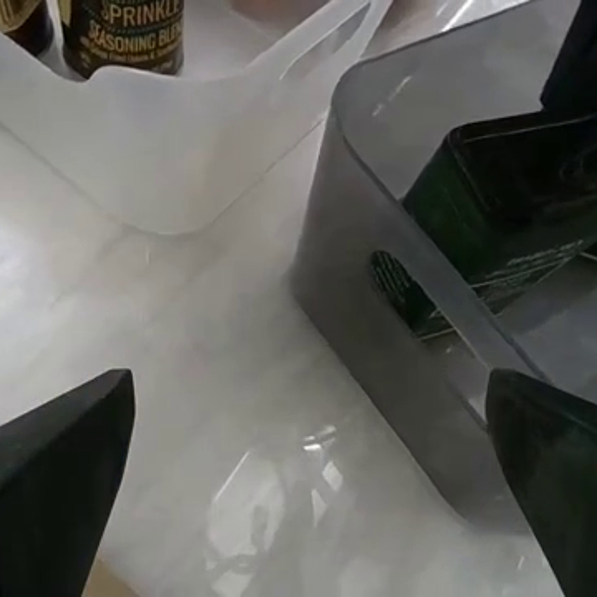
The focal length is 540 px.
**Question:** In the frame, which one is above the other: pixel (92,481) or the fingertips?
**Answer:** The fingertips.

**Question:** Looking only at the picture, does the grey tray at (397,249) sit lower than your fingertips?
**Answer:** No.

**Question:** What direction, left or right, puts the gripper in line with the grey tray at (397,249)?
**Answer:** Right.

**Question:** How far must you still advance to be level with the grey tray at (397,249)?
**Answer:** 3 centimetres.

